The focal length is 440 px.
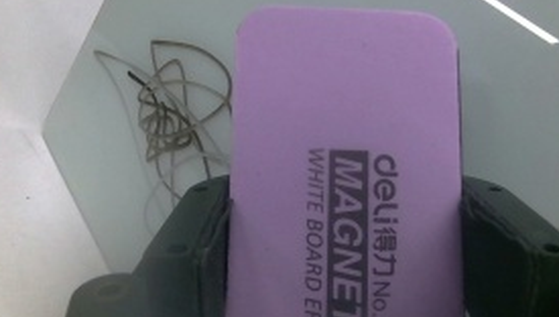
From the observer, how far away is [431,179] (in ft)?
0.259

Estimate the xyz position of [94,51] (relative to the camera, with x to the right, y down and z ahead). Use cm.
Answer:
(-9.0, -5.2, 22.4)

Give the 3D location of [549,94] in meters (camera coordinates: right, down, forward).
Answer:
(0.066, -0.016, 0.105)

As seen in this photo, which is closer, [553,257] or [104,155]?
[553,257]

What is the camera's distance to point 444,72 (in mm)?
83

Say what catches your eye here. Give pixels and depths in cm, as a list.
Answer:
- purple eraser [344, 204]: 7.8 cm

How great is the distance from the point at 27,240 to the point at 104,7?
11.6cm

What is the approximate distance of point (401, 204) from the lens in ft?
0.256

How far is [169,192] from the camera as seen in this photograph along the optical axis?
7.33 inches

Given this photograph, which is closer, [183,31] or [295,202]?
[295,202]

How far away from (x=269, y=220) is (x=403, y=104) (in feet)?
0.107

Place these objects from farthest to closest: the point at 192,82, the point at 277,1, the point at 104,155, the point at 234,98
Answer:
the point at 104,155 > the point at 192,82 > the point at 277,1 > the point at 234,98

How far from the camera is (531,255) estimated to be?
0.062 meters

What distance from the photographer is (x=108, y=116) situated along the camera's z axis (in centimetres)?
21.4

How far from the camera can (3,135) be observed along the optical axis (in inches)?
9.64

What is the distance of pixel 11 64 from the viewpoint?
284 mm

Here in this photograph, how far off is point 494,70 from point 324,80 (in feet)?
0.188

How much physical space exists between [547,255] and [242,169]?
5.1 cm
